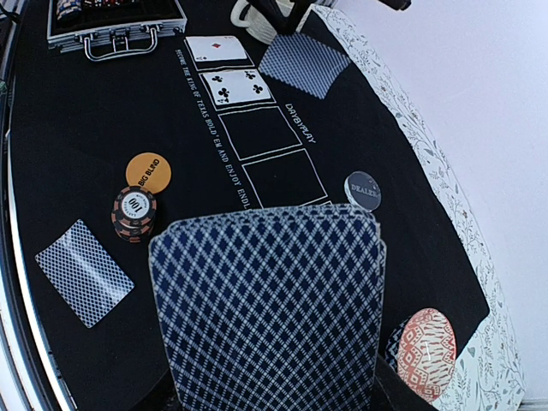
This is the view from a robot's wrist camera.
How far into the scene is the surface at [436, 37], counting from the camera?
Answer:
19.3 inches.
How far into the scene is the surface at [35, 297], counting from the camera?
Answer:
7.5 inches.
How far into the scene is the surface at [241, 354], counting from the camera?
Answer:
2.4 inches.
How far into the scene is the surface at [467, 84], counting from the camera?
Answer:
18.6 inches.
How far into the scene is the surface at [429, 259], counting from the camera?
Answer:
16.0 inches.
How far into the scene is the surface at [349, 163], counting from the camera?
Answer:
16.2 inches.
